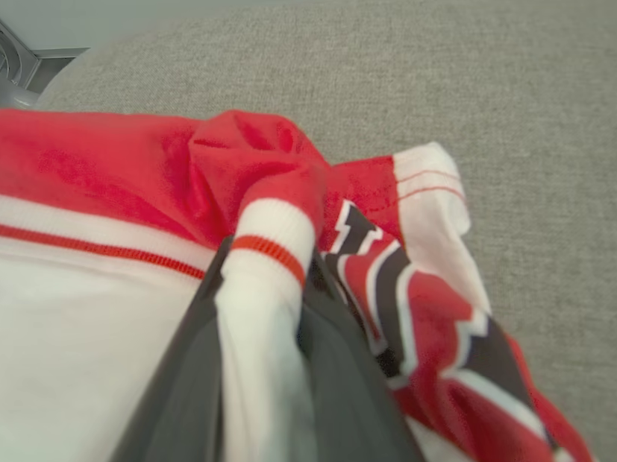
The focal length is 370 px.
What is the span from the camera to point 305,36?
0.15m

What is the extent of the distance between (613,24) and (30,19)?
0.71 m

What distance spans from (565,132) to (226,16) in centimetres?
14.4

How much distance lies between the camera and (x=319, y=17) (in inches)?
6.14

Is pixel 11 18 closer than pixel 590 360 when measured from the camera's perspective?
No

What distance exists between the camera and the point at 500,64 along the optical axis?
13.4 centimetres

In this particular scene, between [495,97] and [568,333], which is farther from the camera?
[495,97]

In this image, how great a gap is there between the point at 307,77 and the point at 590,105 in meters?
0.09

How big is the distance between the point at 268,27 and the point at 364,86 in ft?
0.19

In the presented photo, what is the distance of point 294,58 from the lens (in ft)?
0.48

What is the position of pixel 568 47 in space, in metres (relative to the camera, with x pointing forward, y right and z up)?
(0.136, 0.090, 0.064)

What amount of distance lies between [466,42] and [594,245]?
8.3 centimetres

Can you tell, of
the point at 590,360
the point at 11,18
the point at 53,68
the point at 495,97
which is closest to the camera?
the point at 590,360

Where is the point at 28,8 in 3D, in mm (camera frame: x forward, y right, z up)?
(487, -428, 347)

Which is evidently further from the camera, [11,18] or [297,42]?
[11,18]

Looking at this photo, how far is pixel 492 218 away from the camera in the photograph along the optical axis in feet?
0.37

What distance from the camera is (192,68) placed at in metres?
0.15

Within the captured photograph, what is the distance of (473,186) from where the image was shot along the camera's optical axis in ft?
0.38

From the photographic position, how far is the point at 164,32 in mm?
168

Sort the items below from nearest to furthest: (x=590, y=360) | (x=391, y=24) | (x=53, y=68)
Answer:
(x=590, y=360) → (x=391, y=24) → (x=53, y=68)

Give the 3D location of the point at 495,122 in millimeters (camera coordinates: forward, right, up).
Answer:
(124, 59, 34)

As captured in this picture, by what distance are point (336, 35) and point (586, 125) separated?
91 mm

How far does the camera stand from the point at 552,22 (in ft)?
0.47
